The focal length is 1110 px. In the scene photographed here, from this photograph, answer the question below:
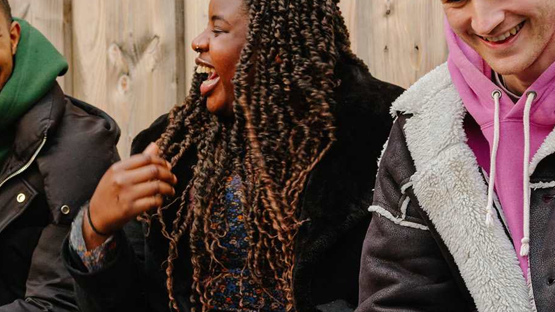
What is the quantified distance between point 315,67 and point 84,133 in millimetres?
778

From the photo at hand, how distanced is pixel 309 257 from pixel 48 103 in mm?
1057

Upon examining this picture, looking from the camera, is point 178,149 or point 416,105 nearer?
point 416,105

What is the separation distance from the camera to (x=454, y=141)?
2407 mm

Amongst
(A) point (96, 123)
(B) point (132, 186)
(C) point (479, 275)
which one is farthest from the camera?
(A) point (96, 123)

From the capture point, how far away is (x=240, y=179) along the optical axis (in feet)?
10.1

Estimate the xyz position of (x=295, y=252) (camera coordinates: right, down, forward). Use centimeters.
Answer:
(5, 25, 288)

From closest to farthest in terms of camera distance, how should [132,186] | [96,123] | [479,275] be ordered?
[479,275], [132,186], [96,123]

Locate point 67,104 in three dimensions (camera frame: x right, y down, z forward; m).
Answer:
(-0.67, -0.16, 3.49)

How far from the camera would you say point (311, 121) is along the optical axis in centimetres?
303

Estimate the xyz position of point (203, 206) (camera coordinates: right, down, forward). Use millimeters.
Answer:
(-203, 139, 3036)

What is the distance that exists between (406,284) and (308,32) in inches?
38.0

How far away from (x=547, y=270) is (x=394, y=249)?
13.3 inches

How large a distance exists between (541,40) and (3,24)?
6.21 ft

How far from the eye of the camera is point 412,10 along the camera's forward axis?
11.1 ft

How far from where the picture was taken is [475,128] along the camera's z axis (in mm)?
2463

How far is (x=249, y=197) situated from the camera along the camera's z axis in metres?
3.01

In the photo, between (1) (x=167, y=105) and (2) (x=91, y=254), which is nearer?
(2) (x=91, y=254)

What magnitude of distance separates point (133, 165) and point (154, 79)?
3.40 ft

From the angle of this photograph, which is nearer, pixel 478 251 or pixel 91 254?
pixel 478 251

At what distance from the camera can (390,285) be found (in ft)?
7.99

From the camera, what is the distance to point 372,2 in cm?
345

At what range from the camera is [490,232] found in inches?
90.9
